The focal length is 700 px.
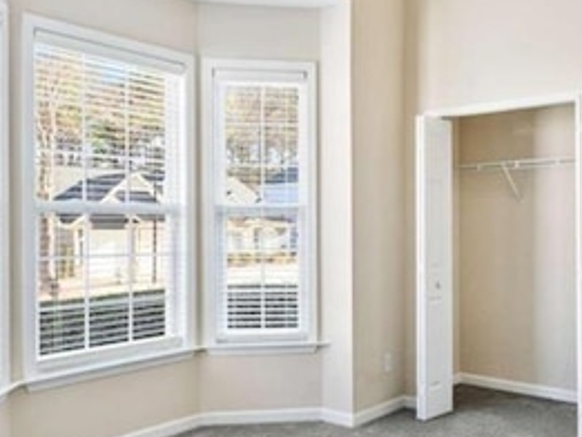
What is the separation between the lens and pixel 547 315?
4874 millimetres

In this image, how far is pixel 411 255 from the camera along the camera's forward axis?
15.6 ft

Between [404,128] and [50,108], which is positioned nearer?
[50,108]

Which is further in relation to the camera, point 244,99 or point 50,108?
point 244,99

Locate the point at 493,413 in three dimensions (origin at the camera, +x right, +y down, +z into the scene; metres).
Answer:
(1.36, 1.30, 4.52)

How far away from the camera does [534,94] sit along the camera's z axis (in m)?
4.10

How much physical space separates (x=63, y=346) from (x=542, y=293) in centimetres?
316

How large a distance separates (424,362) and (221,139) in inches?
75.3

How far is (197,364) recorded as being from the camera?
14.7ft

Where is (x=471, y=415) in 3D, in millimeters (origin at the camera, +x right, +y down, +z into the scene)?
(1203, 1303, 4499)

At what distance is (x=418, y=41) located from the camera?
15.5ft

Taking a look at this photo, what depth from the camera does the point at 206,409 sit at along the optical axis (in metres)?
4.50

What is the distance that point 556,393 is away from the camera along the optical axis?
4.80m

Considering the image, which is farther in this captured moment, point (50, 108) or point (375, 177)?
point (375, 177)

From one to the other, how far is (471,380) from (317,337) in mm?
1546

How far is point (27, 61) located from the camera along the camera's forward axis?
374 centimetres

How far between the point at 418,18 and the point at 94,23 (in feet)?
6.77

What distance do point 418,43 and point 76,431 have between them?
10.4ft

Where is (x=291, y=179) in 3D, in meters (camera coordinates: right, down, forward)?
(0.02, -0.25, 4.58)

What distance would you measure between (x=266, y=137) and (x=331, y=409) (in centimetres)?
179

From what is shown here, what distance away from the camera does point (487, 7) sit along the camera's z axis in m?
4.36
